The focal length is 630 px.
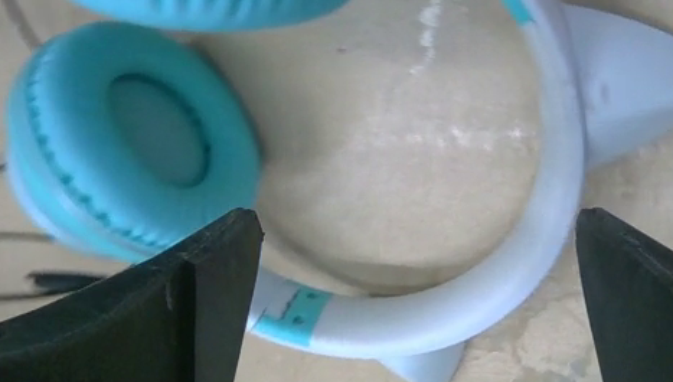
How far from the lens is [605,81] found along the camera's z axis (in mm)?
160

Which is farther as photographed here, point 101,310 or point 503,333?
point 503,333

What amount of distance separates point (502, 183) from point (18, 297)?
1.065ft

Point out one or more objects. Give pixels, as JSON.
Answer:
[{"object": "band", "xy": [551, 103]}]

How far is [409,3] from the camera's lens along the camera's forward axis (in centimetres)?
20.3

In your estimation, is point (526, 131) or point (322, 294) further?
point (322, 294)

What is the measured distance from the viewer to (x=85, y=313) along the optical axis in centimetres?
9.2

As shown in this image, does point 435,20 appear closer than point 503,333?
Yes

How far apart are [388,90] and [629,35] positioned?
0.086 meters

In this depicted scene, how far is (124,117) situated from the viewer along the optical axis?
221mm

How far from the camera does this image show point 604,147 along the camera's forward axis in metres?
0.169

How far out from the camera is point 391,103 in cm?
22.2

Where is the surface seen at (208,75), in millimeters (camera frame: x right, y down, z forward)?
(-48, -44, 245)

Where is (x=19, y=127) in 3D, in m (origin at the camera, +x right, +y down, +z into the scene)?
(-0.098, -0.020, 0.209)

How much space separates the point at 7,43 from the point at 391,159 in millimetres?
200

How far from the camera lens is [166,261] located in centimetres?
11.3

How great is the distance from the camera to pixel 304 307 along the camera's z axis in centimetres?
25.0

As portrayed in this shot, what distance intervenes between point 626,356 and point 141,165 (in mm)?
163
